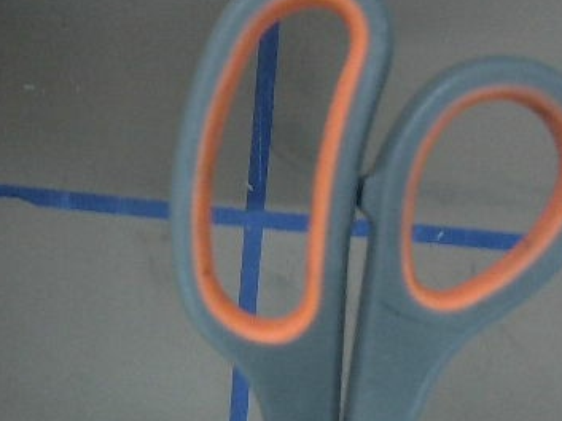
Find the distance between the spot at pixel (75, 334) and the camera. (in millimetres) 409
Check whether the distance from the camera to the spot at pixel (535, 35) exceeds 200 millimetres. yes
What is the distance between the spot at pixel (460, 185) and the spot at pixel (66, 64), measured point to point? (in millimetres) 219
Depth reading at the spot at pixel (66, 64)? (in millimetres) 396
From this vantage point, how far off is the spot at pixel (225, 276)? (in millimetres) 402
